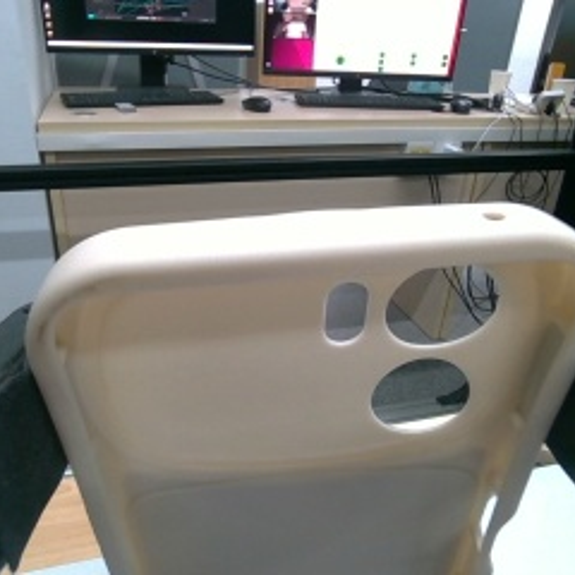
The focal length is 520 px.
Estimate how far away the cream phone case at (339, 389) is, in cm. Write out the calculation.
True size ≈ 8.0 cm
Opposite edges: (39, 389), (569, 389)
Size in pixels = 569 − 39 = 530 px
Distance = focal length × true size ÷ size in pixels = 520 × 8.0 ÷ 530 = 7.8 cm
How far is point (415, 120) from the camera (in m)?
1.42
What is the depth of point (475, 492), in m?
0.10
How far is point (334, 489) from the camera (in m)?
0.09
